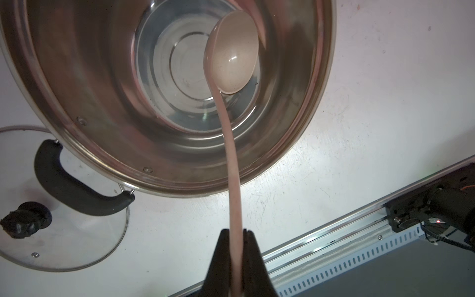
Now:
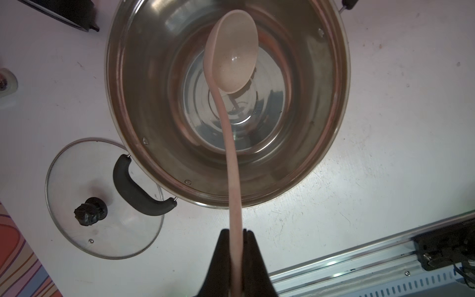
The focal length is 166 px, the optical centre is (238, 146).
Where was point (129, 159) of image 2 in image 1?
[59, 145]
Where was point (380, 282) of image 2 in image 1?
[357, 249]
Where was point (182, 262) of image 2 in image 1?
[157, 261]
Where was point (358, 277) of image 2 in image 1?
[337, 247]
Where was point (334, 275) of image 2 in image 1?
[315, 250]
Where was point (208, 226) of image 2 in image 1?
[184, 218]
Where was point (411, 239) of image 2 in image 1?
[383, 206]
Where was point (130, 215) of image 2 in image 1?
[85, 217]
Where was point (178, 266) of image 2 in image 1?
[152, 266]
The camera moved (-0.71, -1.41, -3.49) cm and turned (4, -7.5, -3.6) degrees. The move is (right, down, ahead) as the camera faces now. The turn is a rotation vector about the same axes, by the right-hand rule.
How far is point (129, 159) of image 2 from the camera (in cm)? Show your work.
Same point in image 1: (59, 145)
Lens distortion: small
With the camera's turn undone = (59, 145) rotated by (-4, 7.5, 3.6) degrees = (100, 147)
Shift in x = 100 - 129 = -29 px
Pixels from centre = 100 - 238 = -138 px
Depth = (focal length * move right - pixels from centre * move ahead) / shift = (166 * (-0.71) - (-138) * (-3.49)) / (-29) = (-117.86 - 481.62) / (-29) = -599.48 / (-29) = 20.7 cm
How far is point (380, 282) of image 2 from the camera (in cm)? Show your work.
Same point in image 1: (357, 249)
Lens distortion: small, but non-square pixels can throw off triangulation
Depth: about 34.2 cm
